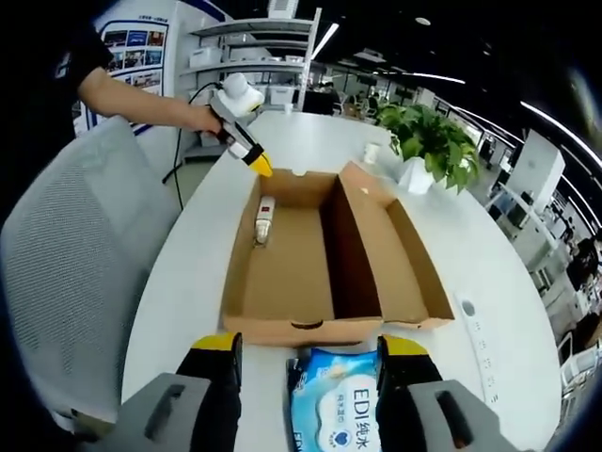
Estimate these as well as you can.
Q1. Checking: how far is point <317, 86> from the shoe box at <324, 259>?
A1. 592.5 centimetres

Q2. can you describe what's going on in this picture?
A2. a gripper with yellow-tipped jaws is at a packet in front of a cardboard box on a white table, while someone's arm holds another yellow-tipped device nearby in an office with a leafy plant.

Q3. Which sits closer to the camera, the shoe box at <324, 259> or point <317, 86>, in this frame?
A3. The shoe box at <324, 259>

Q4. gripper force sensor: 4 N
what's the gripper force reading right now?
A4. 4 N

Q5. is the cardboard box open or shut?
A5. it's open, with its lid folded back to the right.

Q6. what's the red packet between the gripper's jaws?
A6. the packet is actually blue and white, not red, and it has 'EDI' printed on it.

